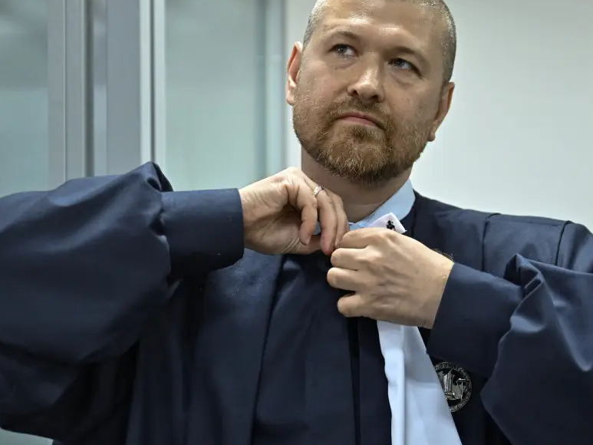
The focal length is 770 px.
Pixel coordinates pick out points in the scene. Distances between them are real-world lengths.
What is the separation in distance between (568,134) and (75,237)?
1868 millimetres

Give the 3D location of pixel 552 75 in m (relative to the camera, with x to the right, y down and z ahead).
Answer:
(0.79, -0.45, 2.35)

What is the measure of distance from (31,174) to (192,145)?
51 centimetres

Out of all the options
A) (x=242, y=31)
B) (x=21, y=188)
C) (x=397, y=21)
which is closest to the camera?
(x=397, y=21)

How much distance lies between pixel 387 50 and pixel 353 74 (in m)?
0.06

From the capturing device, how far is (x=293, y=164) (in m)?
2.49

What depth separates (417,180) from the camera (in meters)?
2.42

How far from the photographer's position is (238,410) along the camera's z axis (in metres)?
0.91

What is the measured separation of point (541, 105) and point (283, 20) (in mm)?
851

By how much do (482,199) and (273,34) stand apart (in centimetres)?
84

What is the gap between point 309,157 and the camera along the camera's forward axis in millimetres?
1061

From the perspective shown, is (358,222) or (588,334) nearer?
(588,334)

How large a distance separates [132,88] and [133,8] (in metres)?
0.15

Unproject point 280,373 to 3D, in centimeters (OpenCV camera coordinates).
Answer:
(-2, 18, 95)

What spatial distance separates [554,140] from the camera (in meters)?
2.35

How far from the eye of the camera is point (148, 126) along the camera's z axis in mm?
1509

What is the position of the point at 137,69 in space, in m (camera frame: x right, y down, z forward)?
(-0.30, -0.29, 1.46)

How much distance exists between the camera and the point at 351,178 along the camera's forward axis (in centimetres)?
101

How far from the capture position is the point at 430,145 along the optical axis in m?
2.41

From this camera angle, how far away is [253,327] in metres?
0.96

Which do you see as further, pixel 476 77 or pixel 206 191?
pixel 476 77

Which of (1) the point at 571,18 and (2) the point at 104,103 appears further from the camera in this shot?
(1) the point at 571,18

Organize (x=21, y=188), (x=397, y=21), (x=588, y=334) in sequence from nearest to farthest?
(x=588, y=334), (x=397, y=21), (x=21, y=188)
